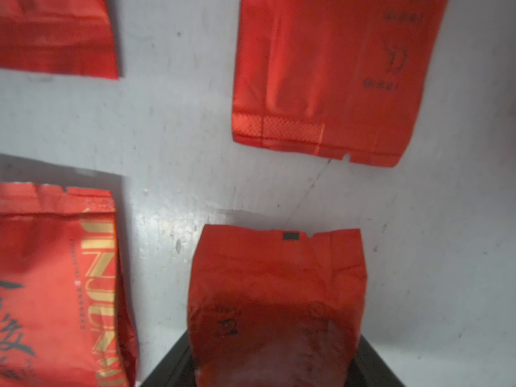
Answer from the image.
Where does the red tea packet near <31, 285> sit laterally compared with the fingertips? Left by 8.5 centimetres
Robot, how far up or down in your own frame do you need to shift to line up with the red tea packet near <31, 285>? Up by 2.7 centimetres
